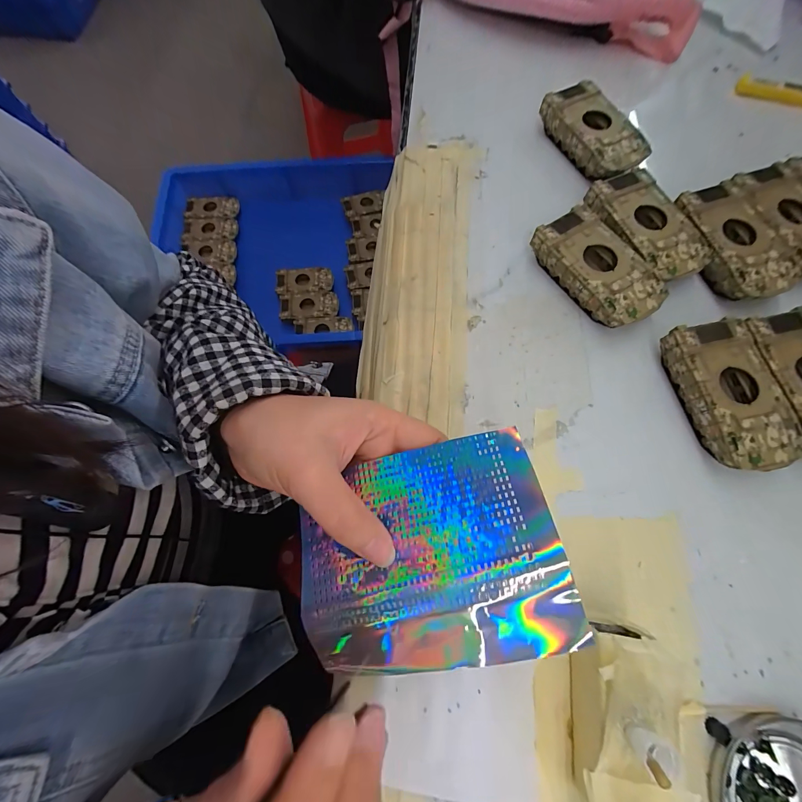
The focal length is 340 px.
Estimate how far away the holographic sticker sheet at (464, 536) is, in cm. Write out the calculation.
Endpoints: (300, 599), (581, 599)
Real span ≈ 13.3 cm
Apparent span = 581 - 300 = 281 px
Distance = focal length × real span / apparent span = 340 × 13.3 / 281 = 16.1 cm
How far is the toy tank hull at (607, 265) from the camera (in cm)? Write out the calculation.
Endpoints: (552, 221), (644, 318)
Real span ≈ 10.0 cm
Apparent span = √((644 - 552)² + (318 - 221)²) = 134 px
Distance = focal length × real span / apparent span = 340 × 10.0 / 134 = 25.4 cm
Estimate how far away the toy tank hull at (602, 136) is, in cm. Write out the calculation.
Endpoints: (553, 91), (627, 170)
Real span ≈ 9.4 cm
Apparent span = √((627 - 553)² + (170 - 91)²) = 108 px
Distance = focal length × real span / apparent span = 340 × 9.4 / 108 = 29.6 cm
